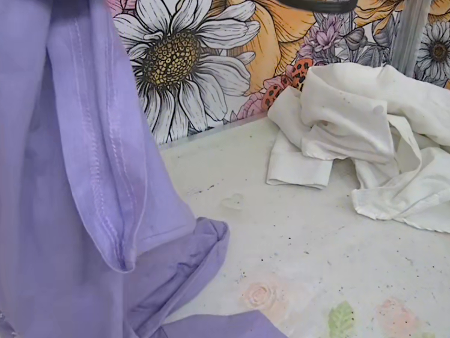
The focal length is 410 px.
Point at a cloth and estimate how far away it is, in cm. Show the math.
Pixel: (366, 115)
Edges: (370, 217), (417, 81)
Size in the image = sqrt((417 - 370)**2 + (217 - 81)**2) = 144 px
True size ~ 20.8 cm
Depth = focal length * true size / size in the image = 410 * 20.8 / 144 = 59.2 cm
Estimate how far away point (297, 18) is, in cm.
76.1
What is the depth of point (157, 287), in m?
0.441
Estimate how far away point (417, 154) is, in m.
0.555
